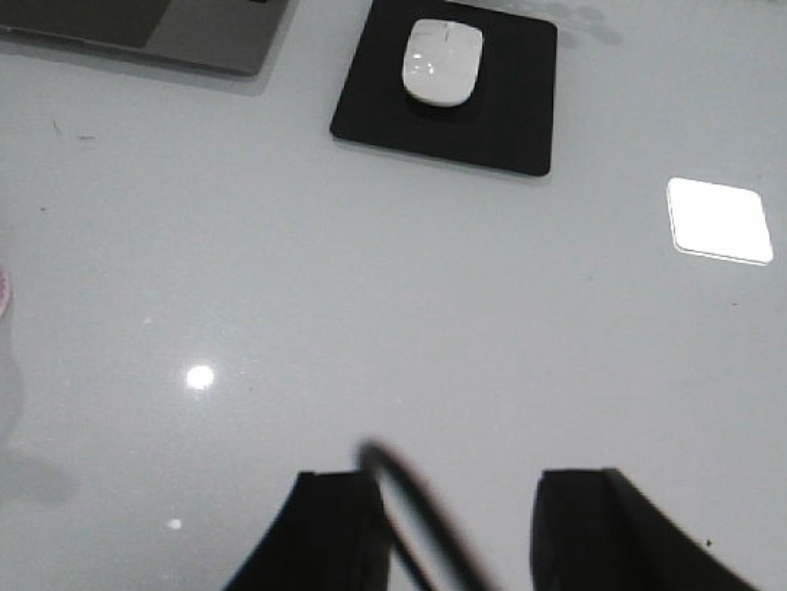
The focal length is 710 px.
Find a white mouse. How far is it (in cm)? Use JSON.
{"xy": [442, 50], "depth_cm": 56.4}
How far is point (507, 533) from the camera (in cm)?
36.3
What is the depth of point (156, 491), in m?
0.351
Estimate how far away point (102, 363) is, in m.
0.388
